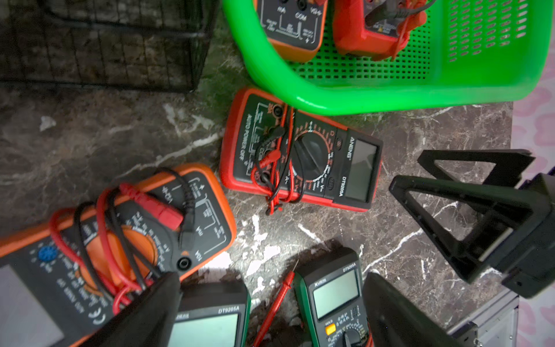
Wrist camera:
Counting pixel rows from the top of the image, which of the orange multimeter @ [204, 207] or the red multimeter @ [300, 150] has the lower row index?
Options: the orange multimeter | the red multimeter
the red multimeter
Suppose a pointer is wrongly resting on the orange multimeter @ [204, 207] instead of the red multimeter @ [300, 150]. To fix it, should it slide left or right in the picture?
Options: left | right
right
If a tool sits on the right side of the orange multimeter @ [204, 207] in the camera's view and pushes it sideways, will the orange multimeter @ [204, 207] move away from the gripper?
Options: no | yes
yes
